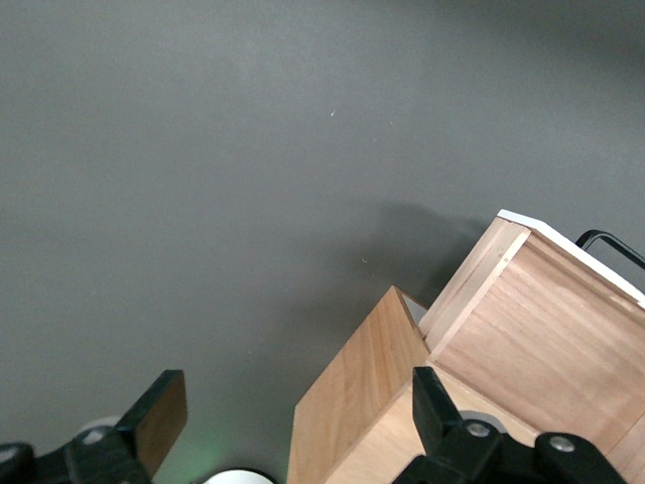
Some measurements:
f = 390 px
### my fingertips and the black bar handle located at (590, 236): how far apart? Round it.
37 centimetres

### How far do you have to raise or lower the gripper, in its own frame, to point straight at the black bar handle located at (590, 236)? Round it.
5 centimetres up

